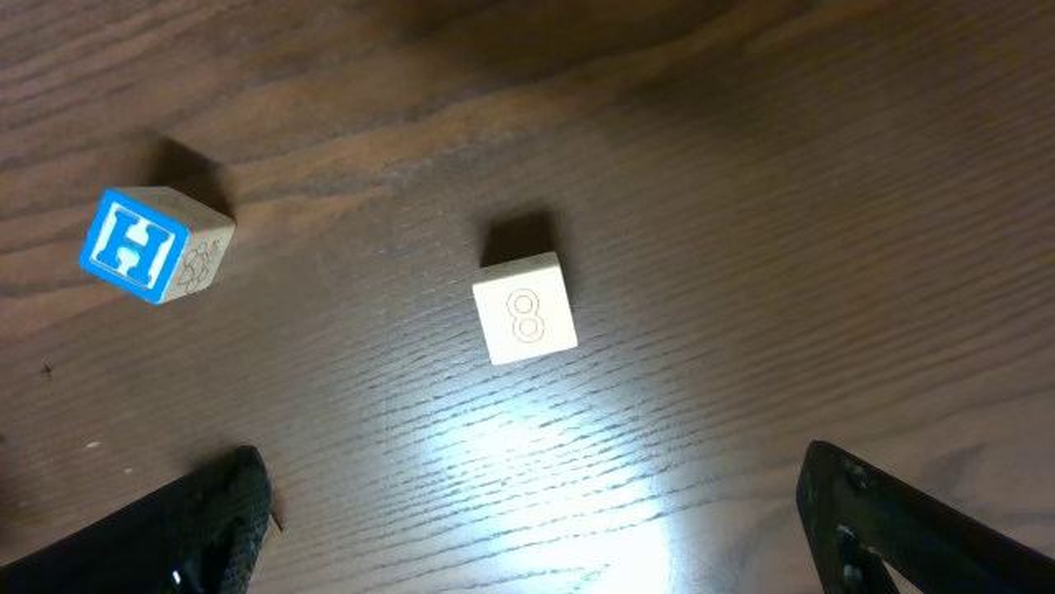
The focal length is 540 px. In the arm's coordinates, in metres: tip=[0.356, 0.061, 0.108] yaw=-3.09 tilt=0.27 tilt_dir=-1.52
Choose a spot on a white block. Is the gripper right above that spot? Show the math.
White block: at (518, 287)
Where the gripper would land: (523, 355)
Gap right in the picture ≈ -0.002 m
Gap up in the picture ≈ 0.023 m
Picture right, in the arm's axes = (cos(yaw), sin(yaw)) = (cos(-3.09), sin(-3.09)) = (-0.999, -0.052)
Picture up, in the arm's axes = (-sin(yaw), cos(yaw)) = (0.052, -0.999)
Move = gap right * picture right + gap up * picture up = -0.002 * (-0.999, -0.052) + 0.023 * (0.052, -0.999) = (0.003, -0.023) m
Target = tip + move = (0.356, 0.061) + (0.003, -0.023) = (0.359, 0.038) m
Distance to move = sqrt(0.003^2 + (-0.023)^2) = 0.023 m
Lined up (within 0.02 m)? 0.023 >= 0.02, so no
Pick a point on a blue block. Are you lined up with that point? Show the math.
Blue block: at (137, 240)
Where the gripper would land: (523, 355)
Gap right in the picture ≈ -0.129 m
Gap up in the picture ≈ 0.039 m
Picture right, in the arm's axes = (cos(yaw), sin(yaw)) = (cos(-3.09), sin(-3.09)) = (-0.999, -0.052)
Picture up, in the arm's axes = (-sin(yaw), cos(yaw)) = (0.052, -0.999)
Move = gap right * picture right + gap up * picture up = -0.129 * (-0.999, -0.052) + 0.039 * (0.052, -0.999) = (0.131, -0.032) m
Target = tip + move = (0.356, 0.061) + (0.131, -0.032) = (0.487, 0.029) m
Distance to move = sqrt(0.131^2 + (-0.032)^2) = 0.135 m
Lined up (within 0.02 m)? 0.135 >= 0.02, so no
